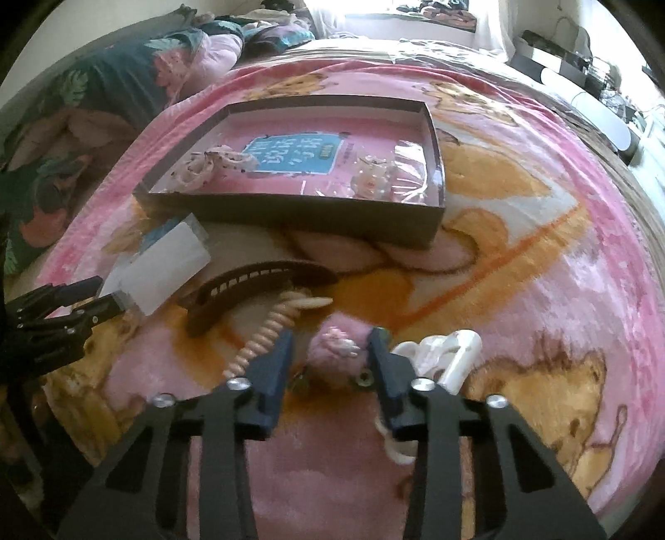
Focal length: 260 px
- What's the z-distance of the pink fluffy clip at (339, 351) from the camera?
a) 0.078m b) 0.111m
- b
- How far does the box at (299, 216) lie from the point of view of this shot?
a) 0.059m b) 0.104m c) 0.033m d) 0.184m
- d
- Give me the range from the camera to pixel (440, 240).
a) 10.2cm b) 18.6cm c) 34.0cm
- b
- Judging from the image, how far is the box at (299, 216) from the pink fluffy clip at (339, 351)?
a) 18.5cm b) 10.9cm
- b
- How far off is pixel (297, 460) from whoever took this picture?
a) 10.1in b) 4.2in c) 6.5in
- b
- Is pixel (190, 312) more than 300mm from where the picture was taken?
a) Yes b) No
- b
